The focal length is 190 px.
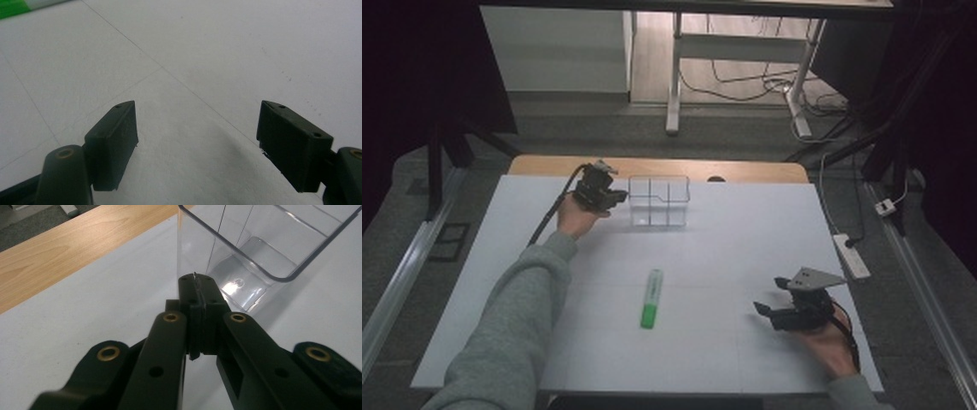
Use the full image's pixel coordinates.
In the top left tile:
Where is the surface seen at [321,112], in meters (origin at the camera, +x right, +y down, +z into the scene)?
(0.108, 0.007, 0.140)

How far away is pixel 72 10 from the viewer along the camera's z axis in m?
0.20

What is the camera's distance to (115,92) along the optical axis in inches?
5.55

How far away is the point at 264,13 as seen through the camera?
0.21 m

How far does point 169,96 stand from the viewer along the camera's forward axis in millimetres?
142

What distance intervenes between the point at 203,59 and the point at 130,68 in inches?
2.53

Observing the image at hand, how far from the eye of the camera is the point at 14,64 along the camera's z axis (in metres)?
0.15

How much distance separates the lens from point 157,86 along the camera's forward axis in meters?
0.15

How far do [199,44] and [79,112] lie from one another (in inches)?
4.62

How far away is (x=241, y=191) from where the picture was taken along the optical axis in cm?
10.7

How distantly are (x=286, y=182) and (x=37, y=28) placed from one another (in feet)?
0.80

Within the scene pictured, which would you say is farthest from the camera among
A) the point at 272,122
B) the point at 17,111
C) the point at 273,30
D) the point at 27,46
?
the point at 273,30

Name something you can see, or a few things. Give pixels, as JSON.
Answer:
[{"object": "green highlighter", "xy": [16, 8]}]

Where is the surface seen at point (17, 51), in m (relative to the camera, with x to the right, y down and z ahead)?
(-0.142, -0.045, 0.160)

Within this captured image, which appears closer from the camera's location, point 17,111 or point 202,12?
point 17,111

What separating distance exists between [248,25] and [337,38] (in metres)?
0.09

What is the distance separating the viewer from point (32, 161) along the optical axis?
111mm
